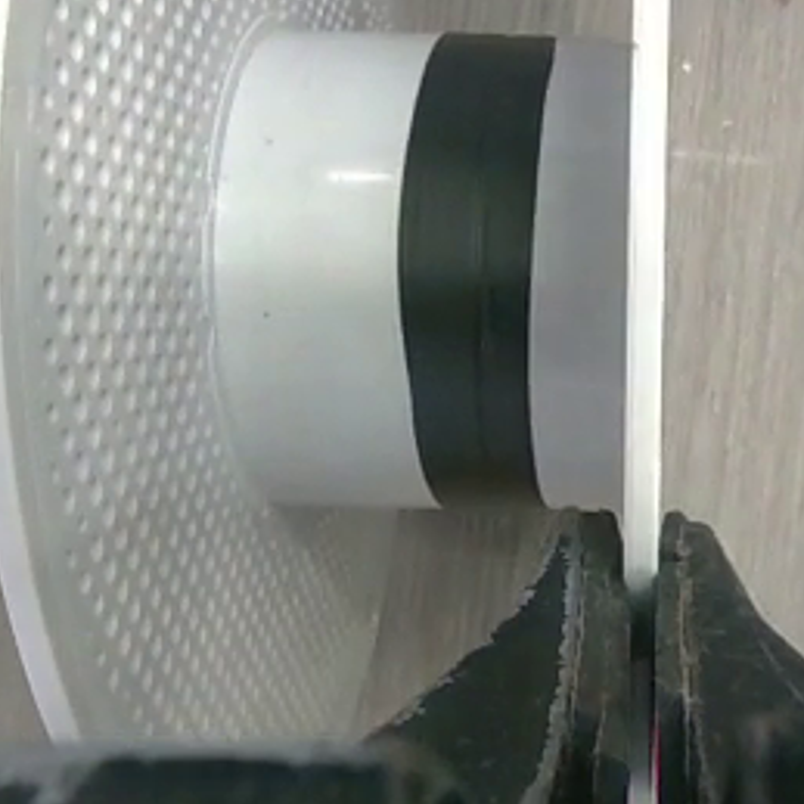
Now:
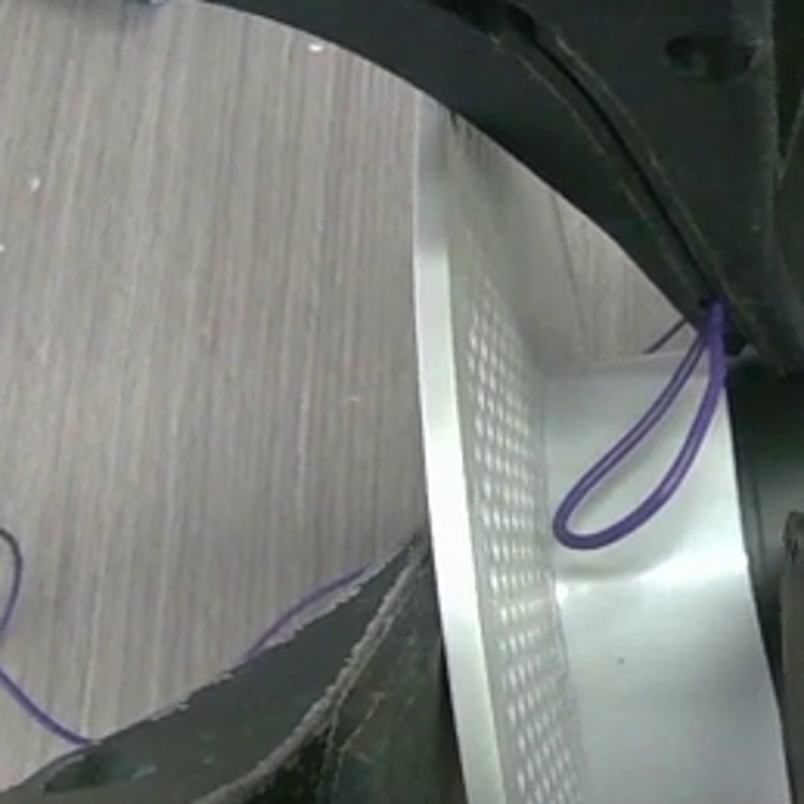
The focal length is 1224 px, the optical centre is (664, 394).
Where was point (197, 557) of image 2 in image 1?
out of view
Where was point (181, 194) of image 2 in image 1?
out of view
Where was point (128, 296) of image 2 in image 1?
out of view
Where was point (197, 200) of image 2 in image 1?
out of view
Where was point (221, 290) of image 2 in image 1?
out of view
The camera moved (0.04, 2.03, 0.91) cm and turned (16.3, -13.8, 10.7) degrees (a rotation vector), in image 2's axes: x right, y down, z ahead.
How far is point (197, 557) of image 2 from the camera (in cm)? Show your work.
Same point in image 1: out of view, so can't triangulate
Estimated depth ≈ 31.5 cm
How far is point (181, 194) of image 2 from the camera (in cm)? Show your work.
Same point in image 1: out of view, so can't triangulate
Estimated depth ≈ 35.1 cm
